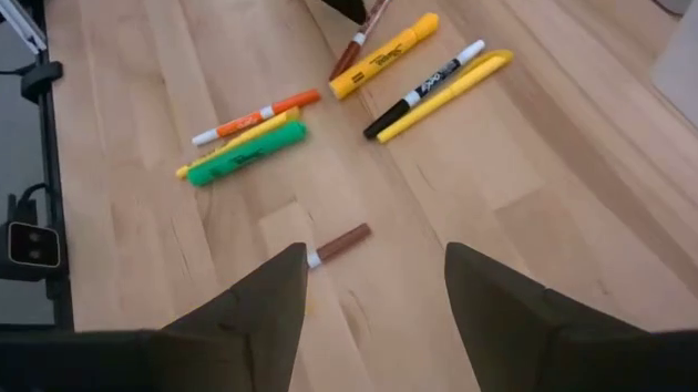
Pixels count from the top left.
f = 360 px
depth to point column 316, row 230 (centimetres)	30.4
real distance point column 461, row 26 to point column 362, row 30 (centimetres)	9.5
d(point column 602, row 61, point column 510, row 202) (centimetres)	14.7
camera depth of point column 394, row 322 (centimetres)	26.6
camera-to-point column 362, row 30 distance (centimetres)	36.2
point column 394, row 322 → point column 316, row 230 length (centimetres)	9.7
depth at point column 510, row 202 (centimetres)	27.7
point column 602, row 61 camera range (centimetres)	29.9
